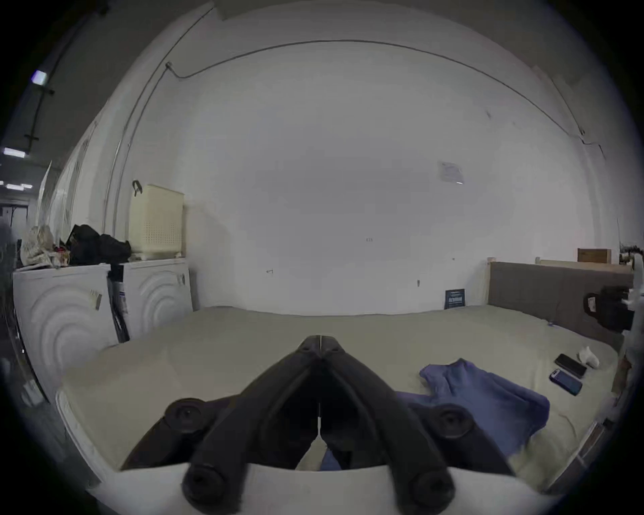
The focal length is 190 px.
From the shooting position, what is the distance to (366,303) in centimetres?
116.8

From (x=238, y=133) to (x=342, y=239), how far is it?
3.811ft

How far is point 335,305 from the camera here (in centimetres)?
118.1

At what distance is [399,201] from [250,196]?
3.254 feet

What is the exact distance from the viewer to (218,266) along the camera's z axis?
4.084 feet

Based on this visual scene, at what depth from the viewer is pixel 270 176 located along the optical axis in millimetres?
1193

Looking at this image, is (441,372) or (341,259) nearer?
(441,372)

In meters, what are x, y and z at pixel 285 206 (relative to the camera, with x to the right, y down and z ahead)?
(-0.233, -0.329, 1.192)

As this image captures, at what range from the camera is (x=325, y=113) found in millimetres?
1154

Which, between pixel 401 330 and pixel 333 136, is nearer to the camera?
pixel 401 330

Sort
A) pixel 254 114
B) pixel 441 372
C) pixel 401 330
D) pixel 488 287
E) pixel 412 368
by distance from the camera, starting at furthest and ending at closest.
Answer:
1. pixel 254 114
2. pixel 488 287
3. pixel 401 330
4. pixel 412 368
5. pixel 441 372

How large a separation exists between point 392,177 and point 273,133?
91.0 centimetres

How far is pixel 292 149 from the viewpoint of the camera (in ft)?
3.861

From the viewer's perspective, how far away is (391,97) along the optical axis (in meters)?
1.122

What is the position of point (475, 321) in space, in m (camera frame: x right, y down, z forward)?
(0.832, 0.347, 0.775)

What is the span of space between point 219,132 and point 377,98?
131.0cm

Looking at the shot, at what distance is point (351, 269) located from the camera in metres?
1.173

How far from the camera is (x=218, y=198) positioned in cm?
122.9

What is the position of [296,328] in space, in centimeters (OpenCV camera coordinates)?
(-12.7, 35.3, 89.7)

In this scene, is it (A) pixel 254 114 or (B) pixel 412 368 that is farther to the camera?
(A) pixel 254 114

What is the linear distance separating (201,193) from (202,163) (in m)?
0.266

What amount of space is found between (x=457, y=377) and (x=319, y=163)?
4.279 ft

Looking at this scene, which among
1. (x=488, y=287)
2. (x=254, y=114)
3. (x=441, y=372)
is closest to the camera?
(x=441, y=372)
